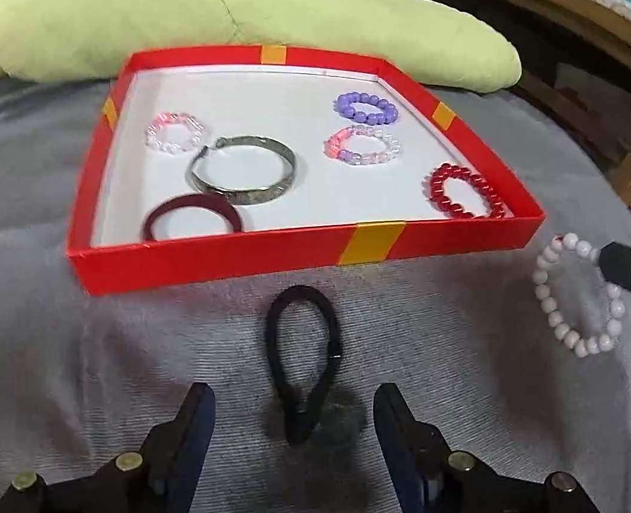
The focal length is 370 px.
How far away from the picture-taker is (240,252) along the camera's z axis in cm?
15.1

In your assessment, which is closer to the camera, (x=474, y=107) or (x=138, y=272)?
(x=138, y=272)

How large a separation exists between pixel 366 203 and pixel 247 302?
0.318 feet

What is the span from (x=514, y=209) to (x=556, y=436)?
0.15 meters

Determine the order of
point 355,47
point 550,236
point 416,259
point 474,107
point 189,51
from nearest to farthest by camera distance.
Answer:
point 416,259, point 550,236, point 189,51, point 355,47, point 474,107

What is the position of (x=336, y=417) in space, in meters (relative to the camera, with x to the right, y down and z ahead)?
(0.008, 0.060, 0.128)

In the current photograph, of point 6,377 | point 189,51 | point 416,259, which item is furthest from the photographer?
point 189,51

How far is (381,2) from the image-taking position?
34.5cm

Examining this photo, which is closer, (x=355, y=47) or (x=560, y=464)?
(x=560, y=464)

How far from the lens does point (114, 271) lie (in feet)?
0.45

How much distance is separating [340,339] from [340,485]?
0.199 feet

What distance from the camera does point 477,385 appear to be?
0.480ft

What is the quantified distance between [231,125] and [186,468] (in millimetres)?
230

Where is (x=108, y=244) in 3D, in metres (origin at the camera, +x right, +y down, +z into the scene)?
(-0.101, -0.008, 0.160)

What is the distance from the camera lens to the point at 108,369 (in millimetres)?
123

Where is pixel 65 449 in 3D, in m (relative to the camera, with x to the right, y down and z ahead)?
(-0.093, 0.069, 0.098)

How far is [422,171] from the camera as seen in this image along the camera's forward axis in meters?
0.25

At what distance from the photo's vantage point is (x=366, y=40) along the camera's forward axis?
34.7 cm

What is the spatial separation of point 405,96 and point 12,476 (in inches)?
16.15

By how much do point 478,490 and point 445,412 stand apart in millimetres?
75

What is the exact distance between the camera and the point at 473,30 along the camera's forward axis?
395 mm

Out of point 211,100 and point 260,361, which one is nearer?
point 260,361

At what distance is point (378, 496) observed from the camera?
11.0 cm
